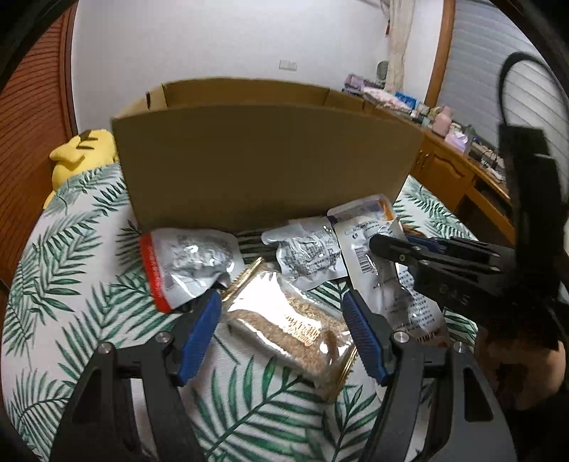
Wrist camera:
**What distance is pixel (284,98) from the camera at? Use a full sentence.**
Looking through the camera, pixel (284,98) is about 33.3 cm away.

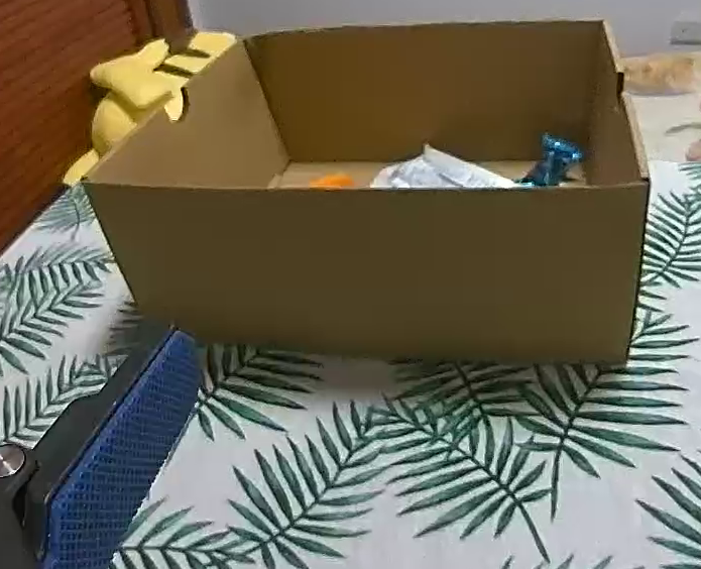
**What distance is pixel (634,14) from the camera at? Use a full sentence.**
Looking through the camera, pixel (634,14) is about 178.7 cm away.

